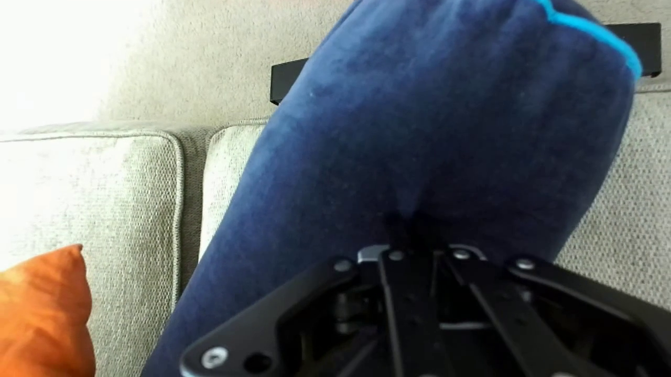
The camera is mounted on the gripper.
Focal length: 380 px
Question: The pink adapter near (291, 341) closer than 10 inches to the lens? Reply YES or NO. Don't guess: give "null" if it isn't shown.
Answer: null

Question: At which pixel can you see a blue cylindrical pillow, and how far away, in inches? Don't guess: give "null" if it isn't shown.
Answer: (414, 141), 5.7 inches

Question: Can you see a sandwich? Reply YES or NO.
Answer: NO

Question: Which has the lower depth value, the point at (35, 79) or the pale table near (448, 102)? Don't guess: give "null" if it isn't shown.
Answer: null

